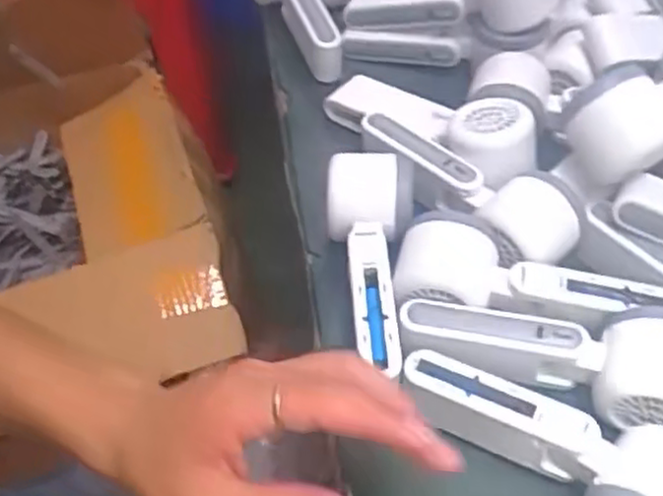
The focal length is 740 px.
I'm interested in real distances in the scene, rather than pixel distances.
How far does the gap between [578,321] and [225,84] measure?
1.097 m

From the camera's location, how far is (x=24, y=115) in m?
0.963

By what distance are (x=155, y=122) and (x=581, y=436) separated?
65.3 cm

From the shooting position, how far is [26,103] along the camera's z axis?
956mm

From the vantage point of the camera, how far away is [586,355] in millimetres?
399

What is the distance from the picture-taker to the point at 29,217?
1.022 meters

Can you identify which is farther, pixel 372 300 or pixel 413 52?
pixel 413 52

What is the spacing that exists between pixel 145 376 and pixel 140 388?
0.014 m

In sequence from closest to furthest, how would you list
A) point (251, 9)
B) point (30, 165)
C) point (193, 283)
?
point (193, 283), point (30, 165), point (251, 9)

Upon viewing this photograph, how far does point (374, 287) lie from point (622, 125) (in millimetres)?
179

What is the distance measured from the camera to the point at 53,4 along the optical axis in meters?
0.953

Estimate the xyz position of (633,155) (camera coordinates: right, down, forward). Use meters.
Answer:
(0.187, -0.058, 0.454)

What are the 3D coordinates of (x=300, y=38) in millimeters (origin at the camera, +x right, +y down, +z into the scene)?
(-25, -173, 612)

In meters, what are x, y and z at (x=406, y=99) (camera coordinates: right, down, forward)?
(0.057, -0.112, 0.559)

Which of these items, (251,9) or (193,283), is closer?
(193,283)

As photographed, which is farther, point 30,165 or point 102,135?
point 30,165

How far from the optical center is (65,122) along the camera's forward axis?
3.075 ft

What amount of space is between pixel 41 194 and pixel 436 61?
65.4 centimetres

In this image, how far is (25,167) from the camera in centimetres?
100.1

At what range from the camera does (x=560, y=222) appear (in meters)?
0.451

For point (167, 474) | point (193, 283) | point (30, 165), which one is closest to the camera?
point (167, 474)

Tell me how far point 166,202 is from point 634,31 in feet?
1.630

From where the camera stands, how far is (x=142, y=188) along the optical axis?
83.0 centimetres
